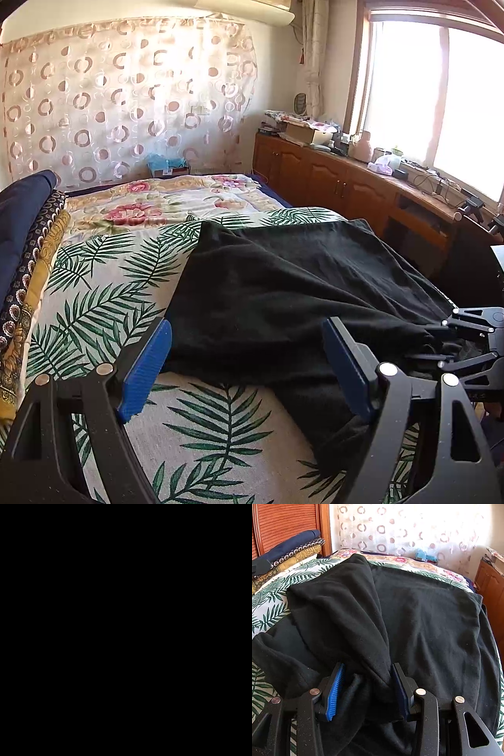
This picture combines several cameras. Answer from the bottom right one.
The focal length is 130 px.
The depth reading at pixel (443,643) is 15.3 cm.
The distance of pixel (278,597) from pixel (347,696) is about 27.4 cm.
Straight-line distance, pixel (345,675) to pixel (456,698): 8.9 cm.
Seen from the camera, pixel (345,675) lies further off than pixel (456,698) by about 4.2 cm.
